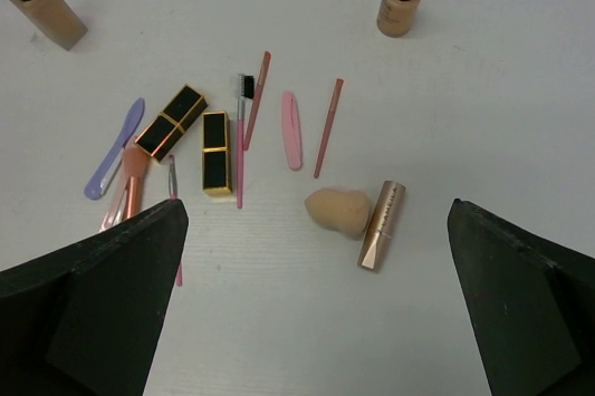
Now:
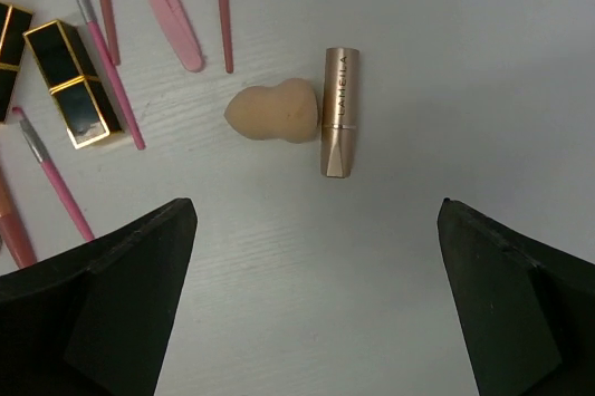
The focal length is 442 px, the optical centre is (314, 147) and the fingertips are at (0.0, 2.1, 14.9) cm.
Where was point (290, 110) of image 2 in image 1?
[352, 207]
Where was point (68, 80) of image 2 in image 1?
[217, 147]
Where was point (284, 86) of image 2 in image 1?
[350, 193]
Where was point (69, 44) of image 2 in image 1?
[226, 127]
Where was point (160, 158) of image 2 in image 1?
[248, 219]
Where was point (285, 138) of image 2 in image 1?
[341, 232]
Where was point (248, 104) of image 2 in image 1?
[323, 198]
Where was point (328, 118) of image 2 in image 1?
[374, 225]
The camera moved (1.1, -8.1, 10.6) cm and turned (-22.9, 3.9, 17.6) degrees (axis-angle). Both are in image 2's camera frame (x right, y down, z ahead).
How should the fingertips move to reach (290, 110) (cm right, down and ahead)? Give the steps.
Same point in image 1: (352, 207)
Lens distortion: small
With the camera's turn undone = (352, 207) rotated by (22.9, -3.9, -17.6) degrees = (312, 20)
Disparity in y = 20 - 110 = -90 px
Pixels from centre = 20 - 147 = -127 px
Depth = (focal length · move down - pixels from centre · move ahead) / disparity = (442 · (-8.1) - (-127) · 10.6) / (-90) = (-3580.2 - (-1346.2)) / (-90) = -2234 / (-90) = 24.8 cm
Right of the camera = (x - centre x) · depth / focal length = (290 - 314) · 24.8 / 442 = -1.3 cm
Down from the camera = (y - centre y) · depth / focal length = (110 - 147) · 24.8 / 442 = -2.1 cm
From the fingertips = (right, down, depth) - fingertips = (-1.3, -2.1, 24.8) - (0.0, 2.1, 14.9) = (-1.3, -4.2, 9.9) cm
Would the fingertips close on that exact spot? no
